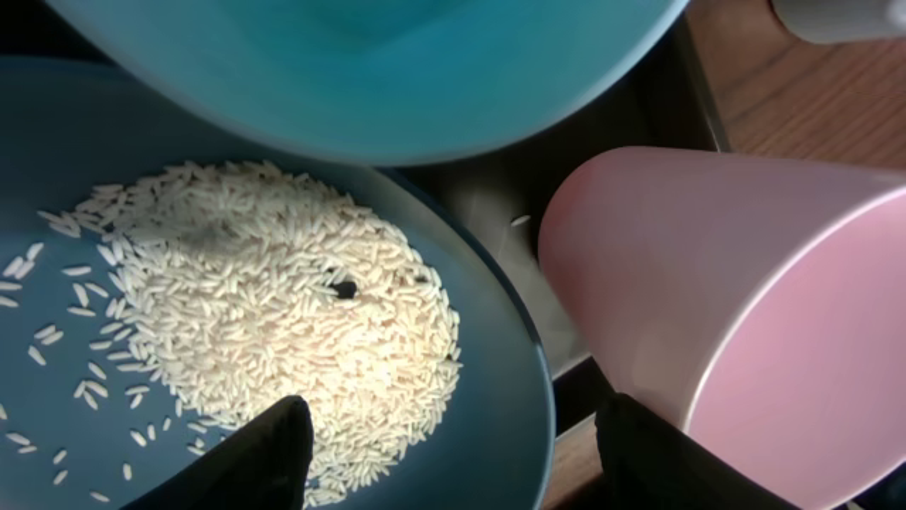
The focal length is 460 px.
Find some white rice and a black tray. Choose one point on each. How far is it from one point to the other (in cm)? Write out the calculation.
White rice: at (237, 240), depth ≈ 12.7 cm
Black tray: at (491, 189), depth ≈ 14.2 cm
Gap in the image plane ≈ 7.3 cm
Depth gap = 14.2 − 12.7 = 1.5 cm
Straight-line distance = √(gap in the image plane² + depth gap²) = √(7.3² + 1.5²) = 7.5 cm
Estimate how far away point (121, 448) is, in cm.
15.1
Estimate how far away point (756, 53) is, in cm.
14.3
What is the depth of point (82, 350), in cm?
13.4
